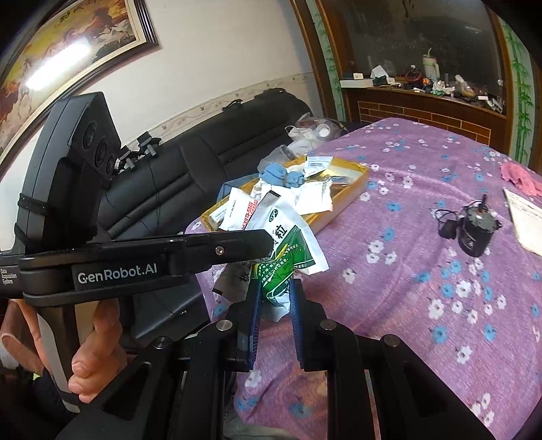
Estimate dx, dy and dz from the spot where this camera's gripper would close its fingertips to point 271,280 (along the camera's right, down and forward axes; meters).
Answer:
(-0.001, -0.004, 0.005)

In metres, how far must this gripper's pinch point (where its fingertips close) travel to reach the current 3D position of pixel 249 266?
0.026

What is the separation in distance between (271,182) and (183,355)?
1.263 feet

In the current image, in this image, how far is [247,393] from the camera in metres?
0.188

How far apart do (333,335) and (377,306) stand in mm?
204

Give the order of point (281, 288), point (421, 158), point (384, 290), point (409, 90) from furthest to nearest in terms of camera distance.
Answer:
point (409, 90)
point (421, 158)
point (384, 290)
point (281, 288)

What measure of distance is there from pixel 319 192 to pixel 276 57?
1619mm

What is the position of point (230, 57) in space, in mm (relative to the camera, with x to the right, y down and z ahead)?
(-290, -1241, 1136)

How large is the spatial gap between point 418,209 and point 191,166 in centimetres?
123.9

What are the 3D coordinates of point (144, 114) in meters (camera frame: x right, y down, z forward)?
(-0.831, -0.751, 1.058)

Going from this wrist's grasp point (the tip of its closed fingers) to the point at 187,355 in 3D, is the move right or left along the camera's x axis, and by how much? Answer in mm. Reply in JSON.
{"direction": "left", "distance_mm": 32}

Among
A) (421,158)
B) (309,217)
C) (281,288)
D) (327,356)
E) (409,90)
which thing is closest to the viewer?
(327,356)

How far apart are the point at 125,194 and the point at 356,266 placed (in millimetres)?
1329

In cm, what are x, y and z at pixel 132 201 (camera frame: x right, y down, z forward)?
(-86.9, -17.8, 112.7)

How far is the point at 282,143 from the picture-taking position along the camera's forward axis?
1327 mm

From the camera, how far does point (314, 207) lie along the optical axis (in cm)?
35.0

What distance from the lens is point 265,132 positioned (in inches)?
52.80

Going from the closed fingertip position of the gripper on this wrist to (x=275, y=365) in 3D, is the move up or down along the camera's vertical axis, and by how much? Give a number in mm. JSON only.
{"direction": "down", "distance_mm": 119}

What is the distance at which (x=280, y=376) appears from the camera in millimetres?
197

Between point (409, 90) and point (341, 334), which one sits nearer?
point (341, 334)

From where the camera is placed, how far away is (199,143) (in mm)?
1212

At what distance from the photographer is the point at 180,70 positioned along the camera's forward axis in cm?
102.0

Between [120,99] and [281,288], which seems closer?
[281,288]

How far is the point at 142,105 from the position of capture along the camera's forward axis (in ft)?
3.333

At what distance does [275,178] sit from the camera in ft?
1.365

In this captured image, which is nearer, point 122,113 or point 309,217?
point 309,217

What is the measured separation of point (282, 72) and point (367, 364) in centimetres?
188.0
